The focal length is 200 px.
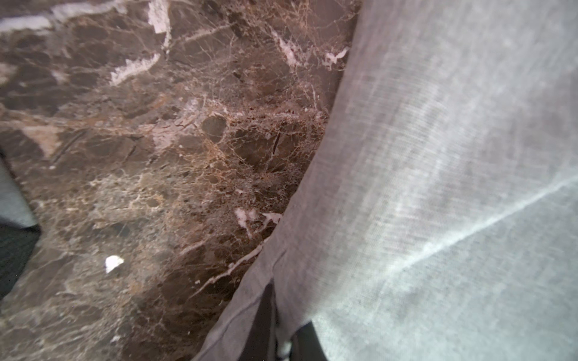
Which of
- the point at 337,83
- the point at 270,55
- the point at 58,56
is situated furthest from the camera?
the point at 337,83

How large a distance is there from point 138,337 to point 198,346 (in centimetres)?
4.6

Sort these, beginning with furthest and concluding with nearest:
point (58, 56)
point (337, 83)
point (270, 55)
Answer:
1. point (337, 83)
2. point (270, 55)
3. point (58, 56)

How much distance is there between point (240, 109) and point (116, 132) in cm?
7.4

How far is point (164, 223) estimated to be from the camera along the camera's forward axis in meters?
0.135

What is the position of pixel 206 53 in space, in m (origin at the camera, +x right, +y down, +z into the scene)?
(-0.048, -0.075, 0.128)

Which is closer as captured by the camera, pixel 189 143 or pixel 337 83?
pixel 189 143

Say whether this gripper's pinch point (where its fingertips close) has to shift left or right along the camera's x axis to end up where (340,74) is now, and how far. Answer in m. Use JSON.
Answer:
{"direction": "right", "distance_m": 0.051}

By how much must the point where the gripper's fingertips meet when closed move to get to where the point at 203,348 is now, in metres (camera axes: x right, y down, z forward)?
(-0.063, 0.073, 0.063)

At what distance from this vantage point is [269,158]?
0.162m

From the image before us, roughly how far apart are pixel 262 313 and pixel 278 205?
0.337 ft

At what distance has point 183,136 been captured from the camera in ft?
0.429

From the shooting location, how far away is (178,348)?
15.6 cm

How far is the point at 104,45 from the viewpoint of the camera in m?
0.106

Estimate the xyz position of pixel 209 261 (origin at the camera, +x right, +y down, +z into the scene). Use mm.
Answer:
(-56, 58, 155)

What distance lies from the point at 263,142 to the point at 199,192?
0.058 meters

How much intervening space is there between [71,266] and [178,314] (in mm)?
73

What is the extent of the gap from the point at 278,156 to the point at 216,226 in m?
0.070

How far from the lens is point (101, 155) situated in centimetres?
11.3

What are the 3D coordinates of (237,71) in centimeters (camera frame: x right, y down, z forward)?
(-3.1, -7.0, 13.8)

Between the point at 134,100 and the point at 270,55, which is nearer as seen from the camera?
the point at 134,100

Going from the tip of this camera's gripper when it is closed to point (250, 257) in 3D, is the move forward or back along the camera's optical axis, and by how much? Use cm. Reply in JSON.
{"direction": "forward", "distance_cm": 7.5}

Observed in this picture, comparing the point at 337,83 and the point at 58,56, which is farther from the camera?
the point at 337,83

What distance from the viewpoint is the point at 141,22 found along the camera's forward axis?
111 millimetres

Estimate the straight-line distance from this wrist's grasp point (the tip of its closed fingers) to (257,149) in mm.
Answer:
96

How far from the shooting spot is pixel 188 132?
131 millimetres

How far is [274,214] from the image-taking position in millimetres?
173
